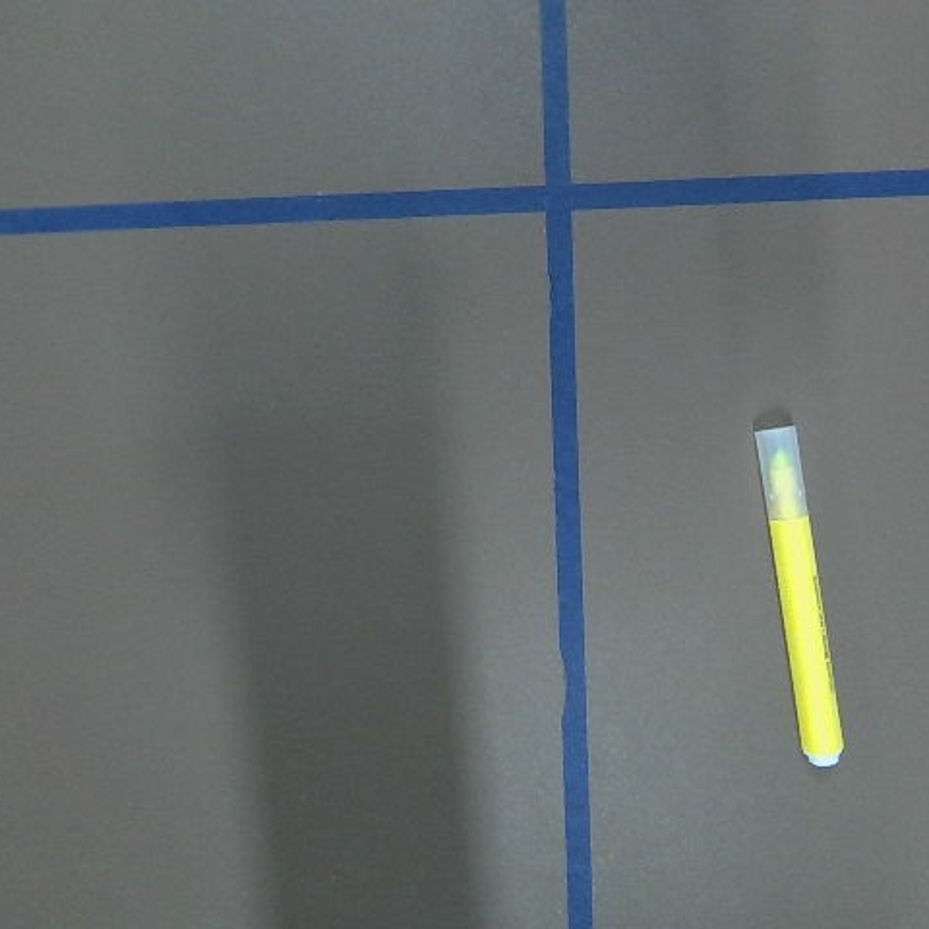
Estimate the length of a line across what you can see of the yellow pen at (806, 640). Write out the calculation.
Physical size ≈ 13.3 cm
Edge pixels: (775, 427), (825, 764)
Apparent size = √((825 − 775)² + (764 − 427)²) = 341 px
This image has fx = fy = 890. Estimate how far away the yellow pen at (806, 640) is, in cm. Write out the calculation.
Distance = focal length × physical size / apparent size = 890 × 13.3 / 341 = 34.7 cm
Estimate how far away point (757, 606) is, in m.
0.358
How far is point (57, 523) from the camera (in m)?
0.363
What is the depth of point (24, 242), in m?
0.357
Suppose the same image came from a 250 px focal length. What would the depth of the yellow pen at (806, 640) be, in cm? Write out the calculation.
Distance = focal length × physical size / apparent size = 250 × 13.3 / 341 = 9.8 cm
